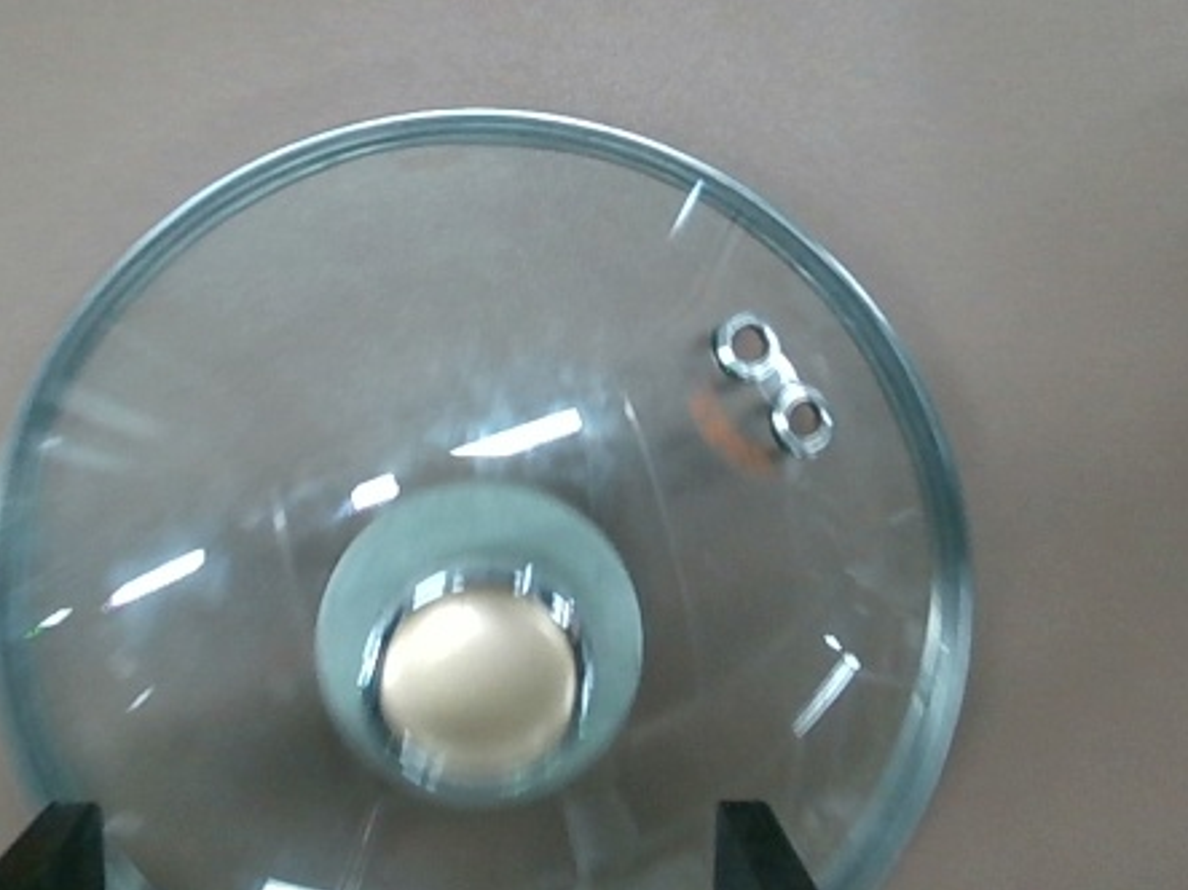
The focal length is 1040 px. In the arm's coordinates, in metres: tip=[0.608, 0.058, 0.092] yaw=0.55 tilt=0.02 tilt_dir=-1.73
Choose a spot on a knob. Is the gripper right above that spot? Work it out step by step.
Knob: pixel (476, 676)
Spot straight below the gripper: (428, 726)
Error right in the picture ≈ 0.010 m
Error up in the picture ≈ 0.010 m
Picture right, in the arm's axes = (cos(yaw), sin(yaw)) = (cos(0.55), sin(0.55)) = (0.853, 0.523)
Picture up, in the arm's axes = (-sin(yaw), cos(yaw)) = (-0.523, 0.853)
Move = error right · picture right + error up · picture up = 0.010 · (0.853, 0.523) + 0.010 · (-0.523, 0.853) = (0.003, 0.014) m
Goal = tip + move = (0.608, 0.058) + (0.003, 0.014) = (0.611, 0.072) m
Length of the move = √(0.003² + 0.014²) = 0.014 m
Lined up (within 0.02 m)? 0.014 < 0.02, so yes
